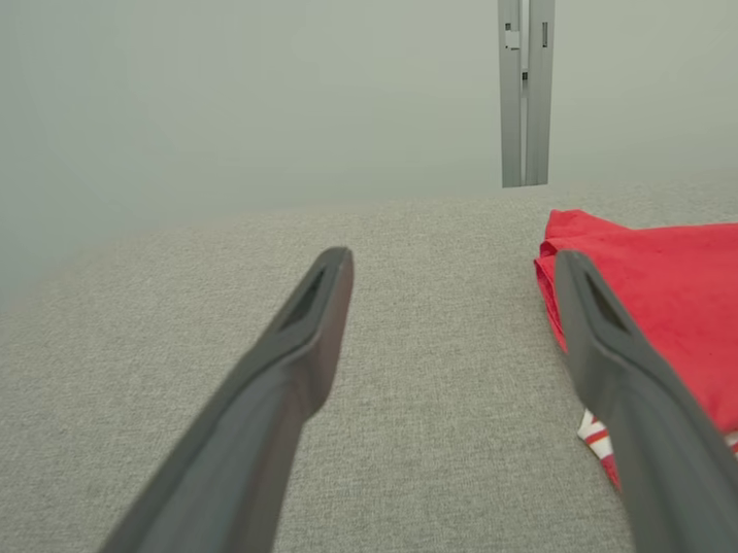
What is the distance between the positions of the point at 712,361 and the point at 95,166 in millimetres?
899

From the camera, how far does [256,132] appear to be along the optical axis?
0.807 m

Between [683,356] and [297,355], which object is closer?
[297,355]

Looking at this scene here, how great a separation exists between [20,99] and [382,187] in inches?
22.31

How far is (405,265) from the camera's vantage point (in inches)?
15.20

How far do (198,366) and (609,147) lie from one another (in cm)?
71.8

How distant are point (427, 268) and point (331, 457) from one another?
16.7 centimetres

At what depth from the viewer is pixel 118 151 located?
837 mm

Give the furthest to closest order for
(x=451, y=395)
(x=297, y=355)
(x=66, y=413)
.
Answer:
(x=66, y=413), (x=451, y=395), (x=297, y=355)

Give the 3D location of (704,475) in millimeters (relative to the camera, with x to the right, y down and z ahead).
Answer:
(42, 26, 60)

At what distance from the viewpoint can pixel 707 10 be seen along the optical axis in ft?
2.133

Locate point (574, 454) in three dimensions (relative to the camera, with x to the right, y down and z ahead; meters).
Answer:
(0.096, 0.084, 0.230)

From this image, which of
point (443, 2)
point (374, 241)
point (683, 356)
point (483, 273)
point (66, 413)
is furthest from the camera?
point (443, 2)

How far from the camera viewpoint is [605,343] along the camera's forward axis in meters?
0.080

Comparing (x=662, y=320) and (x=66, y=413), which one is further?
(x=66, y=413)

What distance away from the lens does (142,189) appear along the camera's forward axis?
871mm

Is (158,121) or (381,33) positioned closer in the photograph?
(381,33)

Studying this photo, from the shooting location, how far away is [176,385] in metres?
0.317

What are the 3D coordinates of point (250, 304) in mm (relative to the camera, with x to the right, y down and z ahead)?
(-83, 19, 376)

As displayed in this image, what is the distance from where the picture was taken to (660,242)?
29.4cm

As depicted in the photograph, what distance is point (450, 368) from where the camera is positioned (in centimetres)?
28.8

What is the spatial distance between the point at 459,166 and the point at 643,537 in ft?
2.585

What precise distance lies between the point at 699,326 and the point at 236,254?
35.6cm
